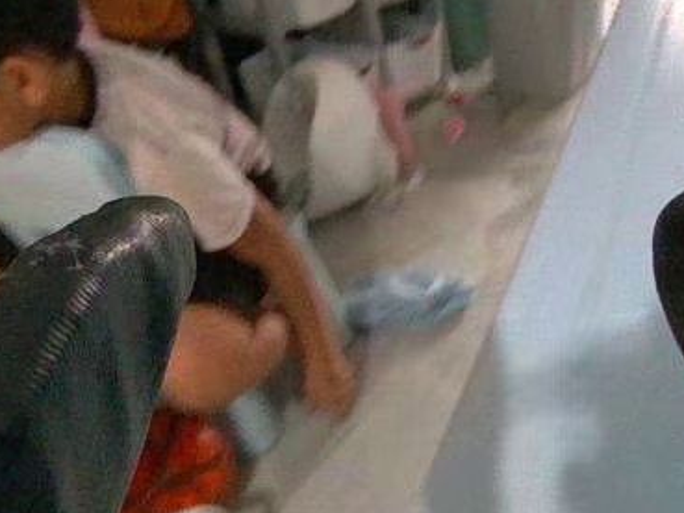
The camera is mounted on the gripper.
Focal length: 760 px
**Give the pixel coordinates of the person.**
x=58, y=119

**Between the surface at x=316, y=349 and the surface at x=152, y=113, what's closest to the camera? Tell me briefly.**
The surface at x=152, y=113 sits closer.

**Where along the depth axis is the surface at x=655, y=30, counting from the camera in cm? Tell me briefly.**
I'd say 44.2 cm.

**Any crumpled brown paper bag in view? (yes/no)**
No

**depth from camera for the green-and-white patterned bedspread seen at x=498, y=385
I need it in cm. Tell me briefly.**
I'd need a view that shows the green-and-white patterned bedspread, and this one doesn't.

